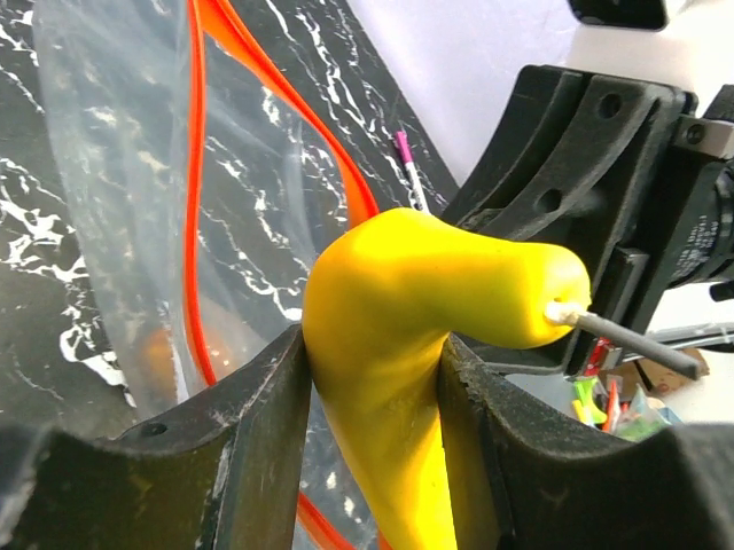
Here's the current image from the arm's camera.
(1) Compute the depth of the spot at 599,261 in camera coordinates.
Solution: approximately 158 millimeters
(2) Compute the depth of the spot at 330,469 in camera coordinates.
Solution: approximately 428 millimeters
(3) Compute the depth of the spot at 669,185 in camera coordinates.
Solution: approximately 154 millimeters
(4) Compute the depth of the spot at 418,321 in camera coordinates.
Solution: approximately 103 millimeters
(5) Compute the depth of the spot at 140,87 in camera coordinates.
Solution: approximately 395 millimeters
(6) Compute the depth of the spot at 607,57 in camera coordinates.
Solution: approximately 164 millimeters
